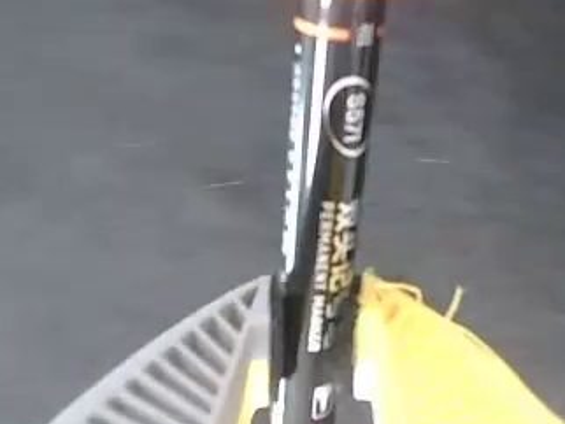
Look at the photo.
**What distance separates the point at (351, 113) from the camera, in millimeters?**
Approximately 104 millimeters

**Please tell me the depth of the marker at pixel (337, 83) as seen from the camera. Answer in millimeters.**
Approximately 103 millimeters

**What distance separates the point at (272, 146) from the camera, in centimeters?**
Approximately 20.6 centimeters

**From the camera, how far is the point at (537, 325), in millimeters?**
Approximately 192 millimeters

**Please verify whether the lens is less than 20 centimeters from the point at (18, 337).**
No

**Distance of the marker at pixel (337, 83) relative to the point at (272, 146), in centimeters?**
Approximately 10.4 centimeters

